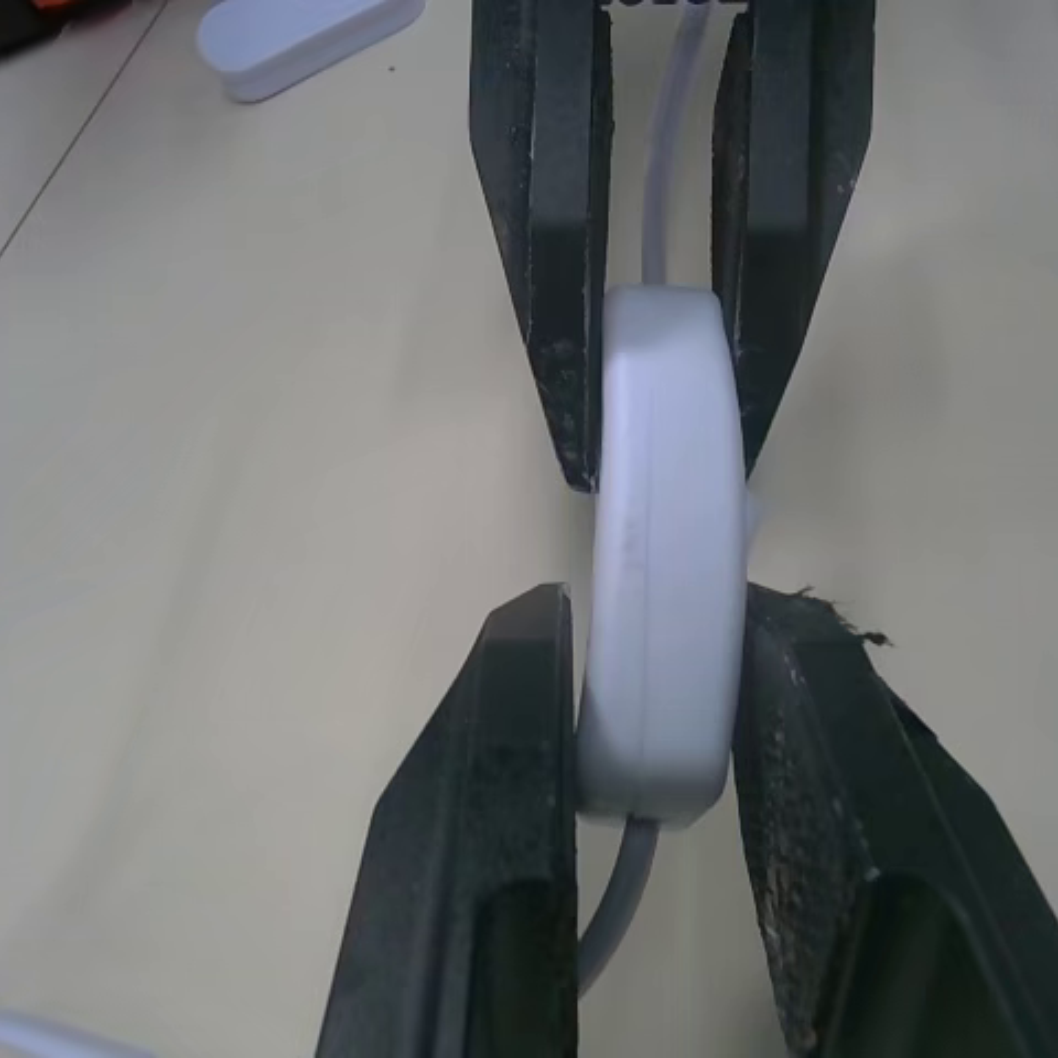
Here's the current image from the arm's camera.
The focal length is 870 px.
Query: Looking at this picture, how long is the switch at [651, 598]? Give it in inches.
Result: 2.2 inches.
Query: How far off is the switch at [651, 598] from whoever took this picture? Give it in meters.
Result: 0.077 meters.
